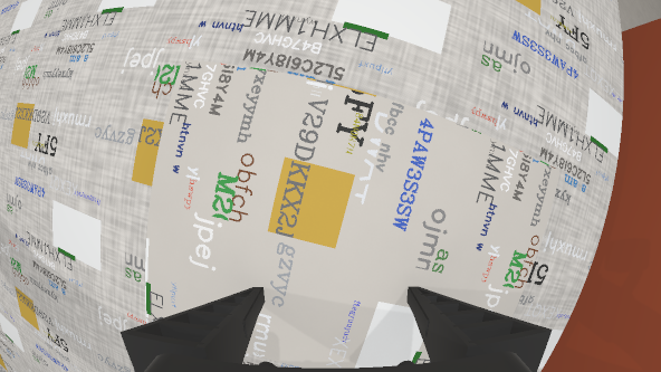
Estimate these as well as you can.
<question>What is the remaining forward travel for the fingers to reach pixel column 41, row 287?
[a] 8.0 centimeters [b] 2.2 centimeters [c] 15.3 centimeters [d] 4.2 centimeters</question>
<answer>[b]</answer>
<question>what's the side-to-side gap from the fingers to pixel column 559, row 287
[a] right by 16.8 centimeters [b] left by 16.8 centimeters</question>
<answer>[a]</answer>
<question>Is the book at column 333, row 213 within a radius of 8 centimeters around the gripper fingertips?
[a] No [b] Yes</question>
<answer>[b]</answer>
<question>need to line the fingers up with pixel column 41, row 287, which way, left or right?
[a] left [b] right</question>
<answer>[a]</answer>
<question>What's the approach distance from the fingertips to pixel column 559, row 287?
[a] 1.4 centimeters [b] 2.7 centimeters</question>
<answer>[b]</answer>
